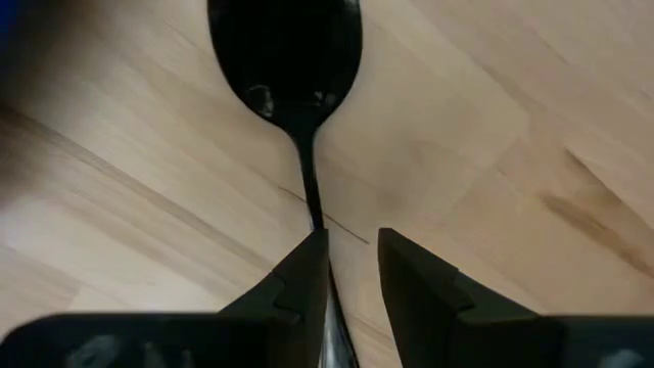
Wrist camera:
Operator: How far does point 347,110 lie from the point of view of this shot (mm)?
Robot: ~111 mm.
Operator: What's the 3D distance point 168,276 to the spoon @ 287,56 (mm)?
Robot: ~94 mm.
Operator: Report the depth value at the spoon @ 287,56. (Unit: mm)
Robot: ~92 mm.
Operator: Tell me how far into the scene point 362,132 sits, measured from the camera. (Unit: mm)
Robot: ~114 mm.
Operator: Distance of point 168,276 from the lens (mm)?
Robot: ~127 mm.
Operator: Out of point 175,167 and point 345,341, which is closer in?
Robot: Point 175,167.
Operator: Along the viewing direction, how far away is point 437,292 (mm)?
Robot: ~65 mm.
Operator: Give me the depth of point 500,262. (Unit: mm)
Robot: ~136 mm.
